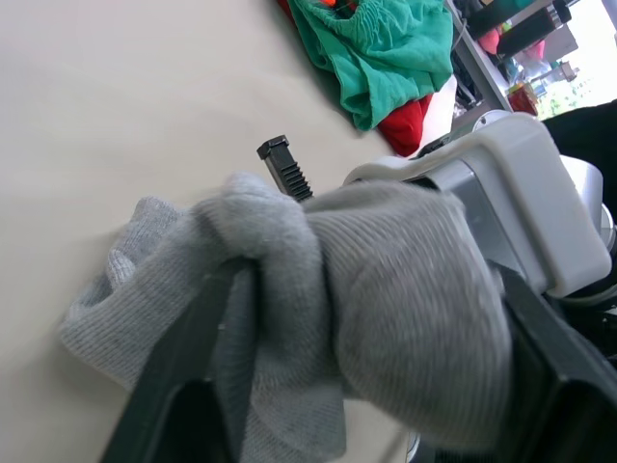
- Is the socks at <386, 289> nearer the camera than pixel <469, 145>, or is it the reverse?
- The socks at <386, 289>
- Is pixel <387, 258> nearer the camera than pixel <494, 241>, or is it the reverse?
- Pixel <387, 258>
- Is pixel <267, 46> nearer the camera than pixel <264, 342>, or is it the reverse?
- Pixel <264, 342>
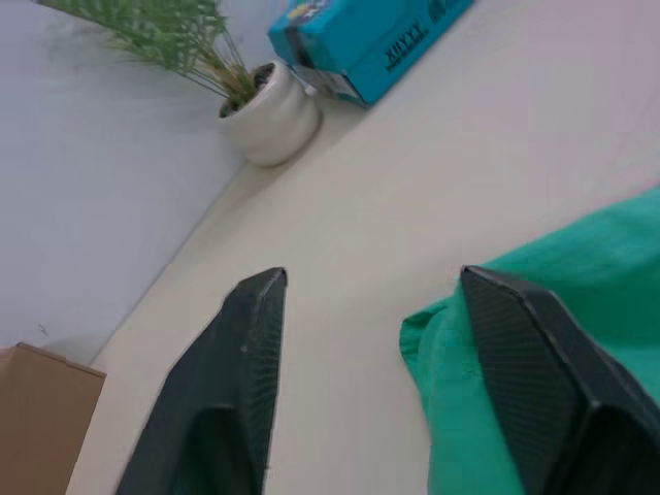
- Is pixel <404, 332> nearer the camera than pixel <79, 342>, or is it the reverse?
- Pixel <404, 332>
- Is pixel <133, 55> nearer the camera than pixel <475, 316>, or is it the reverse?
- Pixel <475, 316>
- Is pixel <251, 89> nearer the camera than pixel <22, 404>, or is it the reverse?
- Pixel <22, 404>
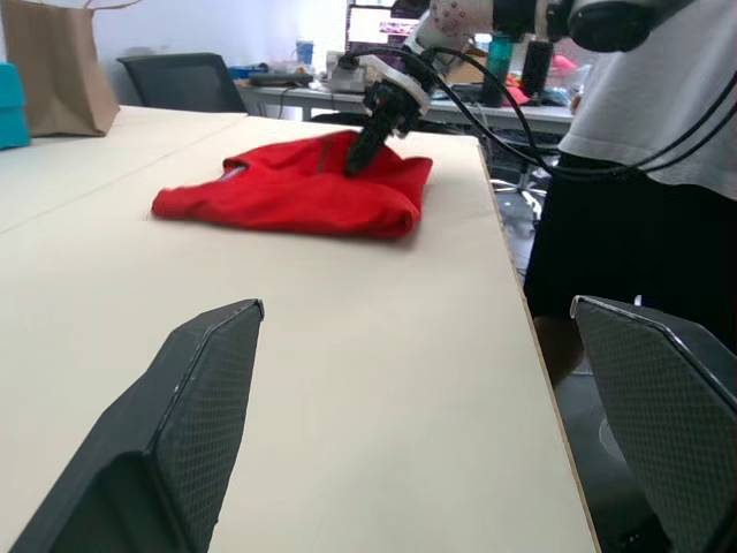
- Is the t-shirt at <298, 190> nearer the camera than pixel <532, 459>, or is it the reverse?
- Pixel <532, 459>
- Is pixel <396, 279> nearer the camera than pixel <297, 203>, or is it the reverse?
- Pixel <396, 279>
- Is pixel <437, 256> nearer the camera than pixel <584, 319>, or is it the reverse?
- Pixel <584, 319>
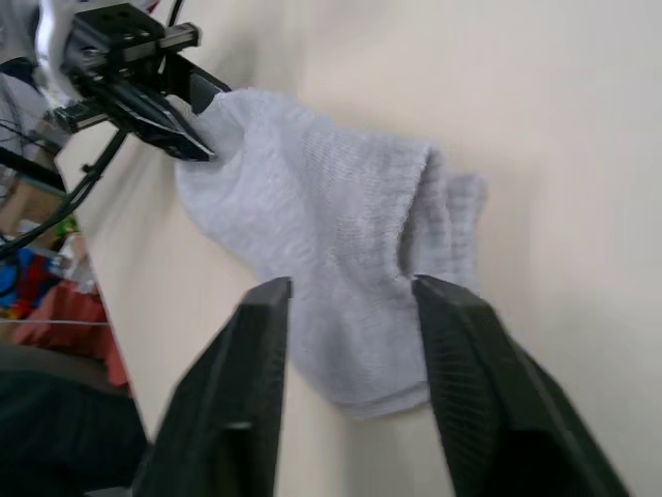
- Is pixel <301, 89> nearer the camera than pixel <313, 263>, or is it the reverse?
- Pixel <313, 263>
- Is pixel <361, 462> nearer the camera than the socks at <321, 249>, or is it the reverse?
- Pixel <361, 462>
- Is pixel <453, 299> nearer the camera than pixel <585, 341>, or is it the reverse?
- Pixel <453, 299>
